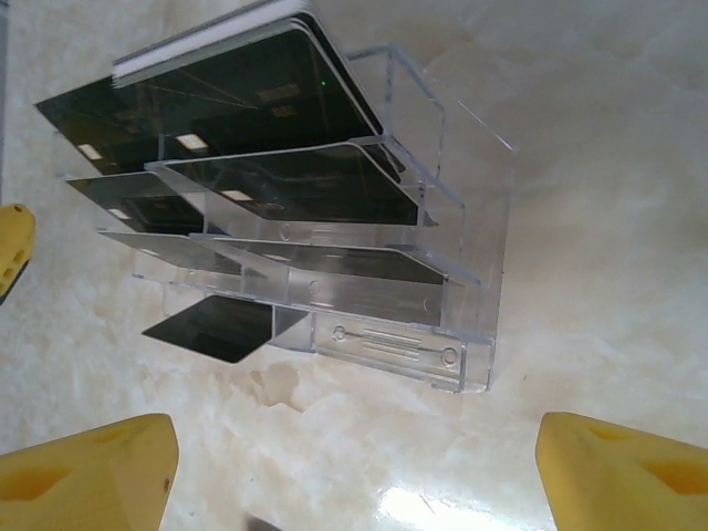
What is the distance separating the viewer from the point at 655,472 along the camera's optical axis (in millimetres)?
70

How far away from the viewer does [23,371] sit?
49.2 cm

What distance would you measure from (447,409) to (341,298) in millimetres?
77

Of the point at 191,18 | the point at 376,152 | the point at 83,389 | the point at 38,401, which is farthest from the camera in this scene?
the point at 38,401

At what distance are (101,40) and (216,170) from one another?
1.201 feet

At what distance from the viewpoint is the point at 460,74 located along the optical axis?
0.637 feet

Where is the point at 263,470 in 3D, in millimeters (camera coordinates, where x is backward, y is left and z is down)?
(-259, 54, 120)

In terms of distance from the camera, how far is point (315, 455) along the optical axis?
0.775ft

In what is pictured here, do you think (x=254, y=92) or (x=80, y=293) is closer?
(x=254, y=92)

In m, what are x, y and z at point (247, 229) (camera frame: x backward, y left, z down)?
(-0.195, 0.048, -0.018)

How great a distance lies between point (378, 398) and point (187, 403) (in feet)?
0.534

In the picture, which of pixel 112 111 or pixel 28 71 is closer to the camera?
pixel 112 111

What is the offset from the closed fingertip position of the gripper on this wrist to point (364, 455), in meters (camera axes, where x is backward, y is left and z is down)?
(-0.124, -0.005, 0.057)

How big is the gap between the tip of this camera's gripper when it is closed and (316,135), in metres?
0.081

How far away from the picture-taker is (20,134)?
52.6 cm

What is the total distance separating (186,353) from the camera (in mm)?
309

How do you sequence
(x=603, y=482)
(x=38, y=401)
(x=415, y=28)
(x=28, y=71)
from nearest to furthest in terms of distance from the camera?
(x=603, y=482), (x=415, y=28), (x=38, y=401), (x=28, y=71)

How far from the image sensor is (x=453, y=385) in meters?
0.192

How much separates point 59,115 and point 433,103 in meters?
0.166

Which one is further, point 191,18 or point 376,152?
point 191,18

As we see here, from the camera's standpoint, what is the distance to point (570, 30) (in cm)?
16.8

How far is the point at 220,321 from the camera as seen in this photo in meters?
0.239

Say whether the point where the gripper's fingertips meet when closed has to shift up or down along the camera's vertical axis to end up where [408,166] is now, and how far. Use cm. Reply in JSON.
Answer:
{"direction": "up", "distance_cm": 6.3}

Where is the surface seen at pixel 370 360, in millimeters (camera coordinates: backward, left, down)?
(-218, -8, 45)

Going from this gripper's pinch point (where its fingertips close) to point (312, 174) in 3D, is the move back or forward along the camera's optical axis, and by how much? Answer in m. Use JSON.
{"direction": "forward", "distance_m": 0.041}

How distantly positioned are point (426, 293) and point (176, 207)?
0.118m

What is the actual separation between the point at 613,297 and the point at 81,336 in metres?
0.437
